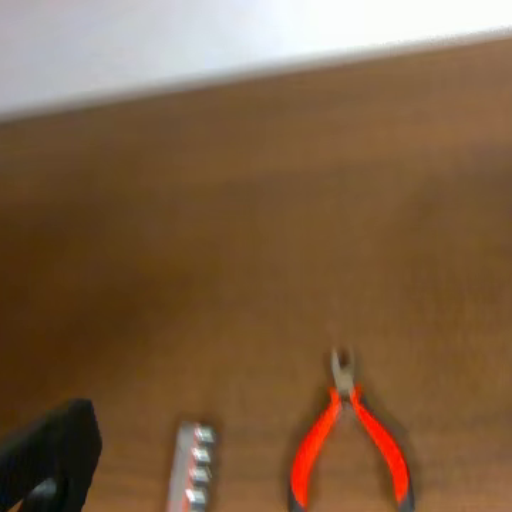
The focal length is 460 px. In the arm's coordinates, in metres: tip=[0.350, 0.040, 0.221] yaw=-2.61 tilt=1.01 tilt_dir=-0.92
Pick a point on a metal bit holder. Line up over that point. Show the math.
Metal bit holder: at (194, 454)
Going straight down, the gripper lands at: (388, 497)
Gap right in the picture ≈ -0.126 m
Gap up in the picture ≈ 0.026 m
Picture right, in the arm's axes = (cos(yaw), sin(yaw)) = (cos(-2.61), sin(-2.61)) = (-0.862, -0.507)
Picture up, in the arm's axes = (-sin(yaw), cos(yaw)) = (0.507, -0.862)
Move = gap right × picture right + gap up × picture up = -0.126 × (-0.862, -0.507) + 0.026 × (0.507, -0.862) = (0.122, 0.041) m
New position = tip + move = (0.350, 0.040) + (0.122, 0.041) = (0.472, 0.081) m
Distance to move = √(0.122² + 0.041²) = 0.129 m
Lined up before moving (within 0.02 m)? 0.129 ≥ 0.02, so no
